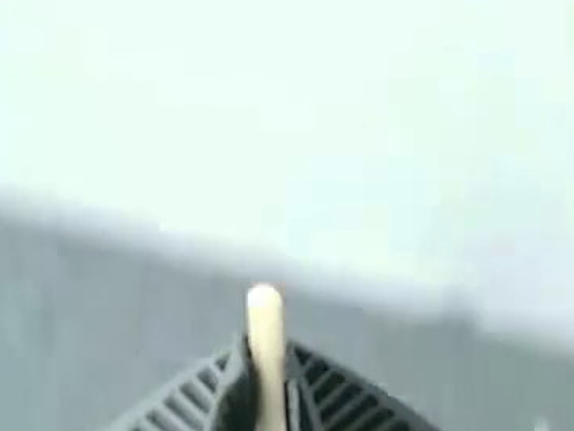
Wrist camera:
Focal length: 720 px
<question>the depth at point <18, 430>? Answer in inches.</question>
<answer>Roughly 16.5in</answer>
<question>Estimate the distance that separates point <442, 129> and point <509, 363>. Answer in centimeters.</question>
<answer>Roughly 17.1cm</answer>
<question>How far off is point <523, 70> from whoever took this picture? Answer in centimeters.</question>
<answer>Roughly 39.8cm</answer>
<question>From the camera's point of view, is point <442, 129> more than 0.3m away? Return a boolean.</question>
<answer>True</answer>
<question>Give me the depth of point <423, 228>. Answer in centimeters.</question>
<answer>Roughly 49.5cm</answer>
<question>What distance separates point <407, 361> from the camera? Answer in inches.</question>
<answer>Roughly 18.7in</answer>
